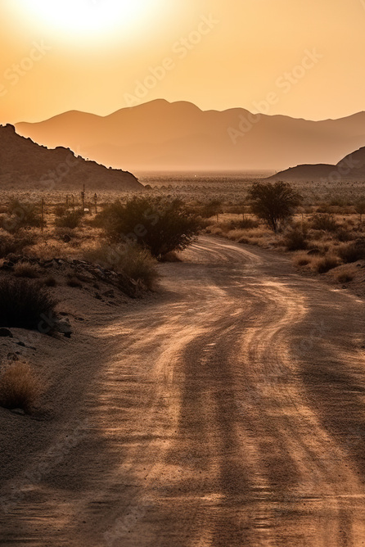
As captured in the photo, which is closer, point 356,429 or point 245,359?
point 356,429

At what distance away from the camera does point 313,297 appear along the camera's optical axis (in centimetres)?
2878

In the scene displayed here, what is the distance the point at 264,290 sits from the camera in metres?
31.0

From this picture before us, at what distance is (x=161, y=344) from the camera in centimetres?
1941

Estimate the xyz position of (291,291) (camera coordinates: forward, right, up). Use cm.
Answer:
(3053, 387, -65)

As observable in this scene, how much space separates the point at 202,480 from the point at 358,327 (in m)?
13.0

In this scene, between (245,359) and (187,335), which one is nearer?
(245,359)

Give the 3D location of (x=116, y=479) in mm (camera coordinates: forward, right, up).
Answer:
(9889, -739, -2316)

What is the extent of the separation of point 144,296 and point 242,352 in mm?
11639

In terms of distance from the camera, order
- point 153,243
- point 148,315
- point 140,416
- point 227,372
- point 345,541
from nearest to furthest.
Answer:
point 345,541 → point 140,416 → point 227,372 → point 148,315 → point 153,243

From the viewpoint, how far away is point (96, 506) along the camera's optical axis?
8925mm

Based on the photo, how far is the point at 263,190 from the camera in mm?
64217

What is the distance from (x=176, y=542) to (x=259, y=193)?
5708cm

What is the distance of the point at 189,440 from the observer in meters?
11.5

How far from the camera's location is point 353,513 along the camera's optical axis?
8.57 meters

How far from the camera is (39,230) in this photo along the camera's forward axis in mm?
54201

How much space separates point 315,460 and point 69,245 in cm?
3269

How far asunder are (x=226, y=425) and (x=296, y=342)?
7.34 meters

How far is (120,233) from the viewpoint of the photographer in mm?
42062

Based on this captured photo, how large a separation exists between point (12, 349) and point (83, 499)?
786cm

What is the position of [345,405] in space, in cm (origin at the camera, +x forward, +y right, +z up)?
(1350, 255, -206)

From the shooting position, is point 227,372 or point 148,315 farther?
point 148,315

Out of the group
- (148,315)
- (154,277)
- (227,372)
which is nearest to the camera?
(227,372)
